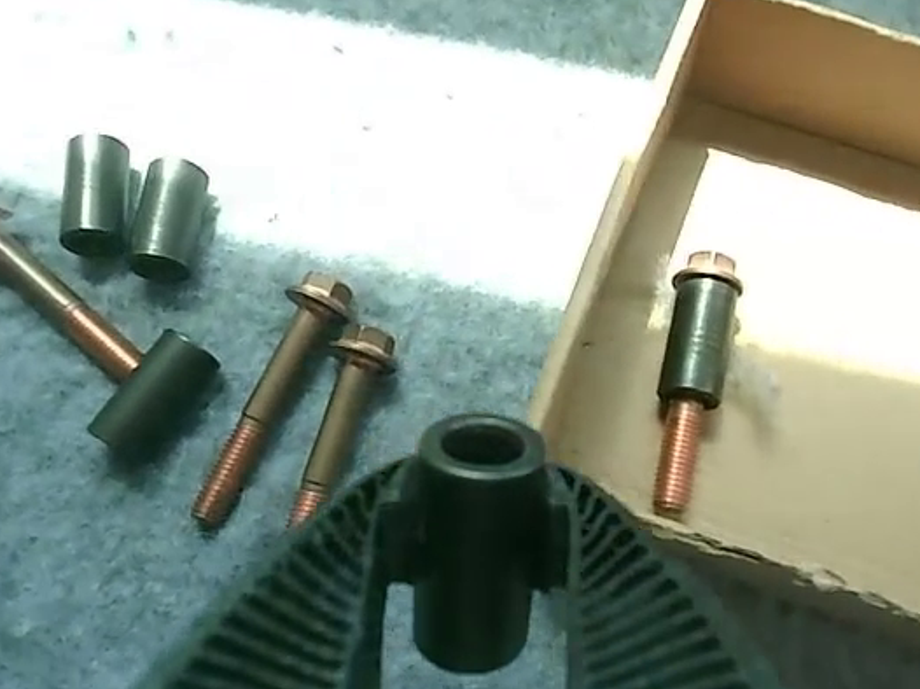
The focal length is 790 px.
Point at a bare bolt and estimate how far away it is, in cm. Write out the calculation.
Pixel: (320, 298)
Edges: (191, 512), (333, 279)
Size in the image = sqrt((333 - 191)^2 + (512 - 279)^2) = 273 px
Actual size ≈ 7.3 cm
Depth = focal length * actual size / size in the image = 790 * 7.3 / 273 = 21.1 cm
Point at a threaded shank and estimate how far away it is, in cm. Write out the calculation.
Pixel: (240, 455)
Edges: (203, 524), (256, 422)
Size in the image = sqrt((256 - 203)^2 + (524 - 422)^2) = 115 px
Actual size ≈ 2.9 cm
Depth = focal length * actual size / size in the image = 790 * 2.9 / 115 = 19.9 cm
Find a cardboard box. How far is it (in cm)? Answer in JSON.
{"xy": [870, 167], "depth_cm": 26.3}
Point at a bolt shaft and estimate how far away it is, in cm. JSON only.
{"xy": [6, 256], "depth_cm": 22.9}
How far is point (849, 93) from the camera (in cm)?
24.6
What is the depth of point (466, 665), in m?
0.12
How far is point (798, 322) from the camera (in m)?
0.24
